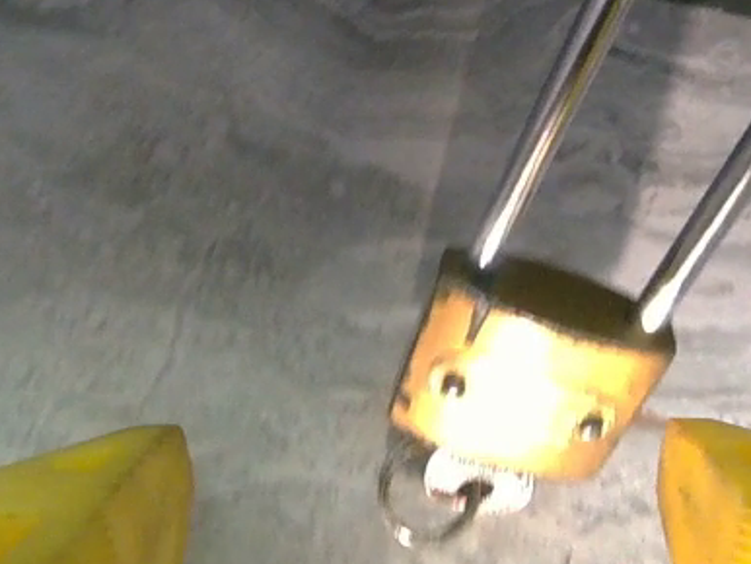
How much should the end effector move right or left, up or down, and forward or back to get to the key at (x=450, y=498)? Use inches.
right: 0.2 / down: 0.8 / forward: 0.5
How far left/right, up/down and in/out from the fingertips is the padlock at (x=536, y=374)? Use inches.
right: 0.5 / up: 0.5 / forward: 0.1
